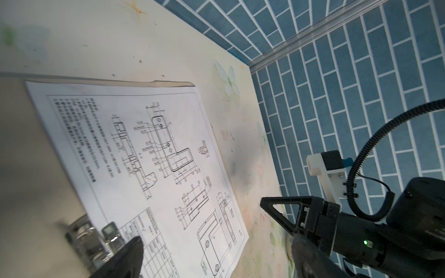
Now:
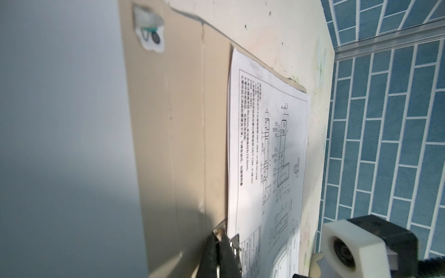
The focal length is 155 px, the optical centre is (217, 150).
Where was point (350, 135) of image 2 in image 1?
[284, 123]
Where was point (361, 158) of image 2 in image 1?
[298, 139]
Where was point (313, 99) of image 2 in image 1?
[228, 104]
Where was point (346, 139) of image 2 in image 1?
[283, 128]
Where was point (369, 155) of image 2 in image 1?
[302, 134]
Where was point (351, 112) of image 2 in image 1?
[278, 106]
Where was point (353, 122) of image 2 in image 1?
[282, 113]
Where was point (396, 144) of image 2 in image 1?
[316, 120]
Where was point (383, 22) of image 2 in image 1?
[268, 39]
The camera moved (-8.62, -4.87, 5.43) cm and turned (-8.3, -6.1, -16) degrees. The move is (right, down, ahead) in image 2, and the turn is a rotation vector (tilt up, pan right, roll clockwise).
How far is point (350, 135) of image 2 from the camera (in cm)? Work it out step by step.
In image 1: (284, 123)
Lens distortion: small
With the camera's turn undone = (284, 123) rotated by (8.3, 6.1, 16) degrees = (315, 121)
Parallax in x = 315 - 350 = -35 px
Pixels from centre = 315 - 217 = 98 px
Depth = (focal length * move right - pixels from centre * move ahead) / parallax = (155 * (-8.62) - 98 * 5.43) / (-35) = (-1336.1 - 532.14) / (-35) = -1868.24 / (-35) = 53.4 cm
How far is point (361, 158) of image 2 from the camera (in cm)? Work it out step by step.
In image 1: (298, 139)
Lens distortion: small
With the camera's turn undone = (298, 139) rotated by (8.3, 6.1, 16) degrees = (324, 142)
Parallax in x = 324 - 361 = -37 px
Pixels from centre = 324 - 217 = 107 px
Depth = (focal length * move right - pixels from centre * move ahead) / parallax = (155 * (-8.62) - 107 * 5.43) / (-37) = (-1336.1 - 581.01) / (-37) = -1917.11 / (-37) = 51.8 cm
